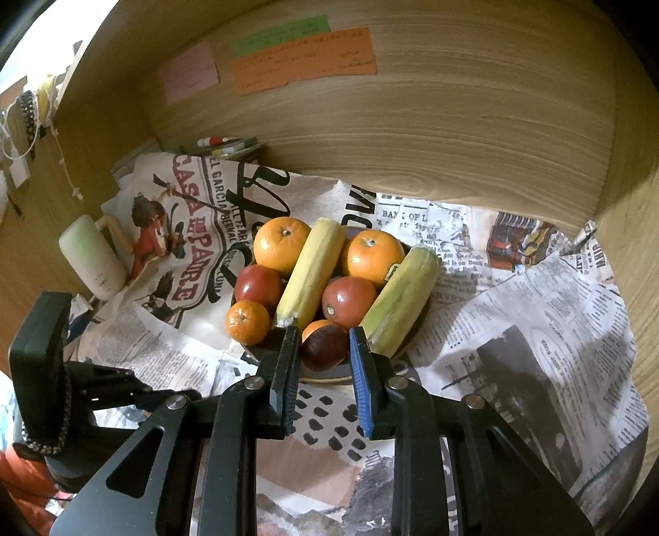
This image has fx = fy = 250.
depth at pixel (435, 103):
22 cm.
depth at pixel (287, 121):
31 cm.
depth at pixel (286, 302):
21 cm.
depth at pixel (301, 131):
31 cm.
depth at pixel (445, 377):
17 cm.
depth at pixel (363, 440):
15 cm.
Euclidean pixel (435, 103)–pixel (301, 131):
18 cm.
